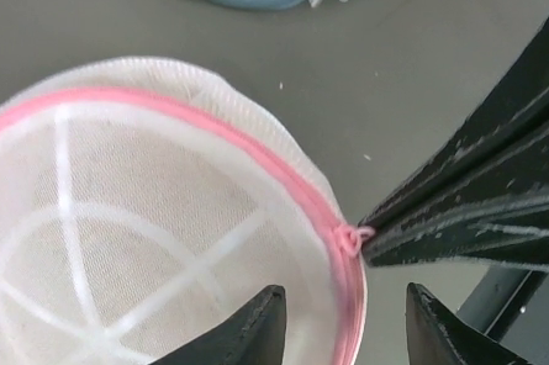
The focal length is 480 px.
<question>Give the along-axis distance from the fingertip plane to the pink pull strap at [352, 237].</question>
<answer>0.9 centimetres</answer>
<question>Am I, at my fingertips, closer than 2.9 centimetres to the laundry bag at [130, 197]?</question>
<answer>no</answer>
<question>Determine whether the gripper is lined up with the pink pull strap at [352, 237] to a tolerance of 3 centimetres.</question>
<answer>yes</answer>
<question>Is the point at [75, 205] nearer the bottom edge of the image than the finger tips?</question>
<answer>no</answer>
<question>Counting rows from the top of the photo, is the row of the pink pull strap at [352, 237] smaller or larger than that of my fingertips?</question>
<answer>smaller</answer>
